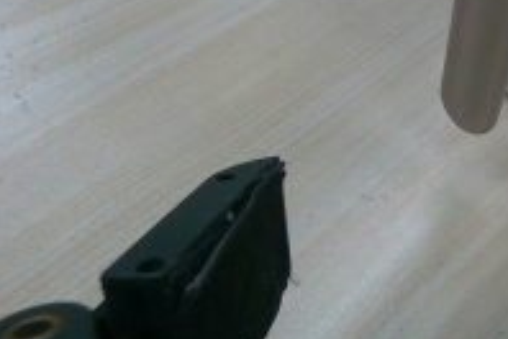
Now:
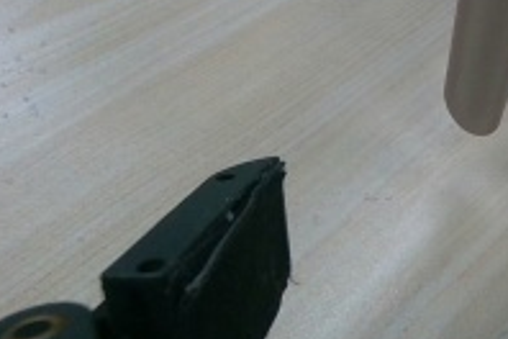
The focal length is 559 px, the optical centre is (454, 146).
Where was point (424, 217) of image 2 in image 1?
[420, 216]
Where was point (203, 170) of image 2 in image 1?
[198, 169]
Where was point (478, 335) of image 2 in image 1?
[474, 335]
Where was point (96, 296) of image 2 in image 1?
[92, 296]
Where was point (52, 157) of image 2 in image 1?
[44, 155]
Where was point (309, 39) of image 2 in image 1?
[304, 37]
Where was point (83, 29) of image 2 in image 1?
[76, 26]
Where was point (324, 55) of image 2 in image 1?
[320, 52]
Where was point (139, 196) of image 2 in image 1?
[132, 194]
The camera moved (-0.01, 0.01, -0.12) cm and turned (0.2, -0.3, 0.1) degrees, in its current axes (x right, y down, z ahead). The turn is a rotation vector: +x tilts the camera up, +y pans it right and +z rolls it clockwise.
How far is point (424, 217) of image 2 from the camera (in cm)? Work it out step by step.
In image 1: (420, 216)
Lens distortion: small
Without the rotation = (420, 216) rotated by (-0.2, 0.3, -0.1) degrees = (423, 218)
Disparity in x = 423 - 424 = -1 px, too small to triangulate
Depth ≈ 15.2 cm
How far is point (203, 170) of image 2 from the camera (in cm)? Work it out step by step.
In image 1: (198, 169)
Lens distortion: small
Without the rotation = (198, 169) rotated by (-0.2, 0.3, -0.1) degrees = (202, 171)
Disparity in x = 202 - 203 = -1 px, too small to triangulate
Depth ≈ 15.5 cm
